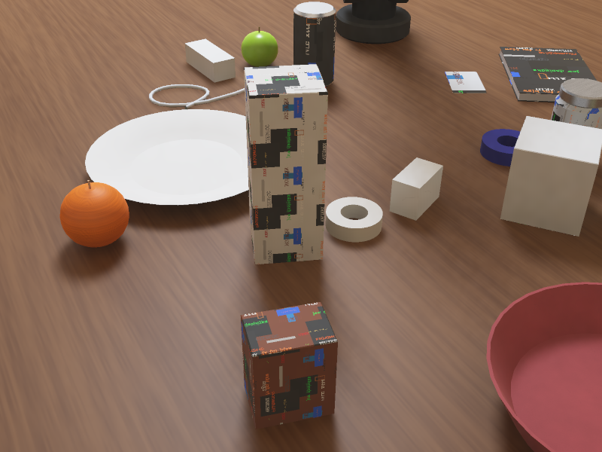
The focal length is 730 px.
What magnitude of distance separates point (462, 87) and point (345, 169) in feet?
1.099

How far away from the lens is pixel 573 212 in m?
0.822

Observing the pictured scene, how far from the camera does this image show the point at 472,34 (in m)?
1.380

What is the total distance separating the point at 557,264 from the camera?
2.598ft

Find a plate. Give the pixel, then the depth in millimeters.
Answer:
(174, 157), 972 millimeters

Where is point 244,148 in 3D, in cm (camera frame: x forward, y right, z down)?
(98.7, -7.6, -10.5)

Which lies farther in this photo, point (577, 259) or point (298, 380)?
point (577, 259)

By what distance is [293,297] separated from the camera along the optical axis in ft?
2.441

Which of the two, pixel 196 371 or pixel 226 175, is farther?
pixel 226 175

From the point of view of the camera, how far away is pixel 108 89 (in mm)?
1161

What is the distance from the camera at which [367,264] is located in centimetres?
78.9

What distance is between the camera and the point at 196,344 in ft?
2.251

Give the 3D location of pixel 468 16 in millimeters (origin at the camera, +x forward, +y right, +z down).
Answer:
(1461, 337, -420)

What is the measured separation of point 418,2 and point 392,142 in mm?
633

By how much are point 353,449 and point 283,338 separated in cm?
10.9

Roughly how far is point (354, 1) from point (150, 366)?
88.1 centimetres

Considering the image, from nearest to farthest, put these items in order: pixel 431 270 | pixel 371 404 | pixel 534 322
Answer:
pixel 371 404 → pixel 534 322 → pixel 431 270

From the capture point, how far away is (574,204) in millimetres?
816
